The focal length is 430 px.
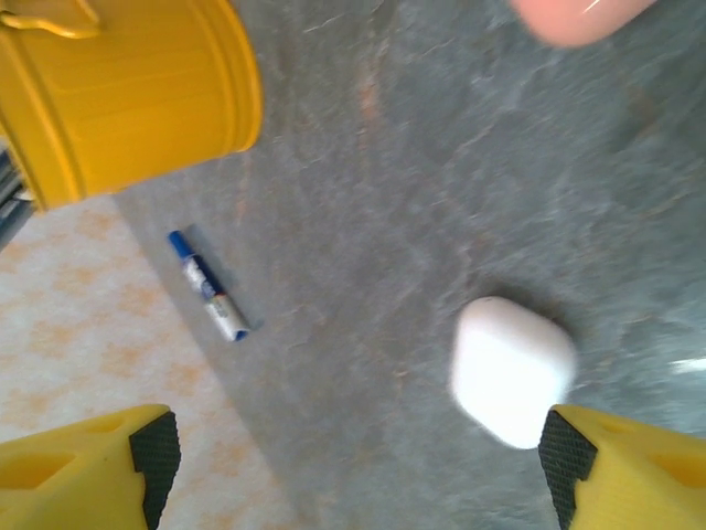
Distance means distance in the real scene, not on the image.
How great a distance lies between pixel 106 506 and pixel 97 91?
169mm

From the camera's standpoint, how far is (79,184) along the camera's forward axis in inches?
7.62

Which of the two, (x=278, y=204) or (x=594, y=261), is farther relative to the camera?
(x=278, y=204)

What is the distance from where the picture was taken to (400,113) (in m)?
0.165

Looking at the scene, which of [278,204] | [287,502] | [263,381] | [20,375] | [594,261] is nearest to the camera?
[594,261]

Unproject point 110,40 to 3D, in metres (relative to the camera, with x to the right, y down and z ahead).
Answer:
(-0.104, -0.093, 0.180)

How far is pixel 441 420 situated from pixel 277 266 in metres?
0.152

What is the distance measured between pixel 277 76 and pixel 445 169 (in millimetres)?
107

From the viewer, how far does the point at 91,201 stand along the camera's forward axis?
69.8 centimetres

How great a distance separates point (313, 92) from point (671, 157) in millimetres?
144

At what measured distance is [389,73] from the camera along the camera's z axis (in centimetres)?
16.1

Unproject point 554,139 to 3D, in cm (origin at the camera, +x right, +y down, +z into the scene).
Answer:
(5.8, -3.6, 12.7)

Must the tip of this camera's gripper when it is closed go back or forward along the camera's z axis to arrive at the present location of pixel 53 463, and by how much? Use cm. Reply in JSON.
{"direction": "back", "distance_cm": 2.4}

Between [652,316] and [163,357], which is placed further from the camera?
[163,357]

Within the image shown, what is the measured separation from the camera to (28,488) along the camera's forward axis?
0.065 m

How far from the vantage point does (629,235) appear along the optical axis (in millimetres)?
122

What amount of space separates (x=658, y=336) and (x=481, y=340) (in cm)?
5.4

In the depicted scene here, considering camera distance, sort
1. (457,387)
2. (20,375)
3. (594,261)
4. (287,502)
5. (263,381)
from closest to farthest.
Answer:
(594,261)
(457,387)
(263,381)
(20,375)
(287,502)

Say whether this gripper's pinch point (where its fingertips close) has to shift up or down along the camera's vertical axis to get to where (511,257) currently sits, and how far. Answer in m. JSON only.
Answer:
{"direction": "up", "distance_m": 0.036}

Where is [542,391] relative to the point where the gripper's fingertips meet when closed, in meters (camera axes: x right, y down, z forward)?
(0.063, 0.010, 0.055)

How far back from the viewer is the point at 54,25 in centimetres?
16.3

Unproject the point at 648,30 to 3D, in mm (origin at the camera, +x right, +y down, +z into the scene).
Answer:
(68, -54, 100)

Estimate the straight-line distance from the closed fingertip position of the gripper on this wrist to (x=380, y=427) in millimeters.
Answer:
217

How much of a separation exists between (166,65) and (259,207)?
10.9 cm

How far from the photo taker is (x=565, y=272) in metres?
0.142

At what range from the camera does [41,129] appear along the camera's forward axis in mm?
169

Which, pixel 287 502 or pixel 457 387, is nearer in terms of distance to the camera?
pixel 457 387
